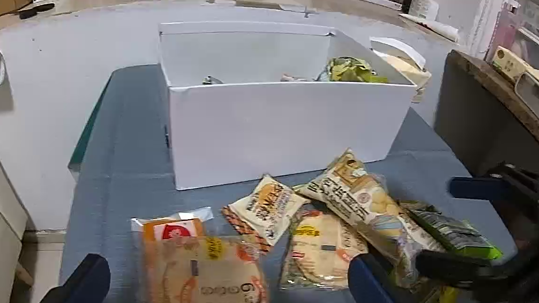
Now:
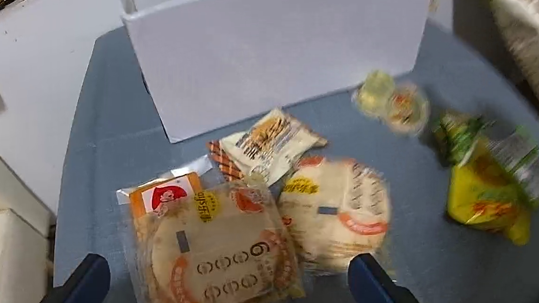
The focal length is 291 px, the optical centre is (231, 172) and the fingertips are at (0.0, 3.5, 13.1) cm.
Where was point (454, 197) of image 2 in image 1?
[398, 265]
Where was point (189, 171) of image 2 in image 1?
[193, 217]
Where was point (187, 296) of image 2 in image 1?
out of view
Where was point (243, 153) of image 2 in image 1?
[255, 216]
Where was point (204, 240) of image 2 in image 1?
[209, 271]
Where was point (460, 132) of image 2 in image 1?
[412, 215]
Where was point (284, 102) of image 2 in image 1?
[273, 172]
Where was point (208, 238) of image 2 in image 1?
[212, 270]
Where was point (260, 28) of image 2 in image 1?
[270, 117]
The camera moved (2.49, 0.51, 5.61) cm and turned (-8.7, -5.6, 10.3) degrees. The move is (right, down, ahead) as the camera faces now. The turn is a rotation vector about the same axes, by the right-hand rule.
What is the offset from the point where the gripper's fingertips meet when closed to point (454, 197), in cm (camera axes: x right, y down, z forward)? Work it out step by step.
In image 1: (398, 265)
Lens distortion: too large to triangulate
Depth: about 17.4 cm
Right of the camera: about 17.2 cm
Down from the camera: about 1.9 cm
Offset = (right, down, depth) - fingertips = (17.2, 1.9, 17.4) - (0.0, 3.5, 13.1) = (17.2, -1.6, 4.3) cm
Between the fingers? no
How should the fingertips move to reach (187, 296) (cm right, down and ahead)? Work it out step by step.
In image 1: out of view, so can't triangulate
Depth: about 13.9 cm
Right of the camera: about -2.3 cm
Down from the camera: about 6.4 cm
Offset = (right, down, depth) - fingertips = (-2.3, 6.4, 13.9) - (0.0, 3.5, 13.1) = (-2.3, 2.9, 0.8) cm
Between the fingers? no
